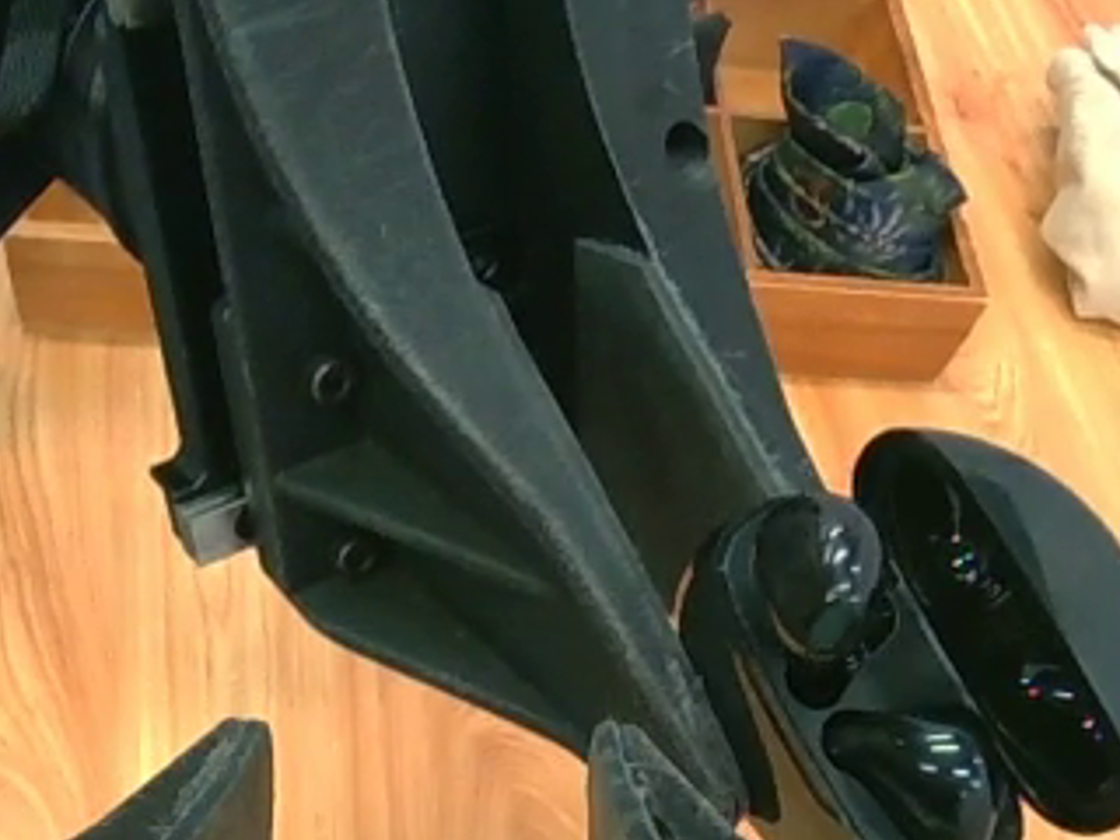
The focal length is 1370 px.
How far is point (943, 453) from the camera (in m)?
0.141
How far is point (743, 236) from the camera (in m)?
0.495
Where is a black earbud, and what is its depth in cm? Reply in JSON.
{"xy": [820, 554], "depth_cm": 14.8}
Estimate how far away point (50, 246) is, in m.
0.451
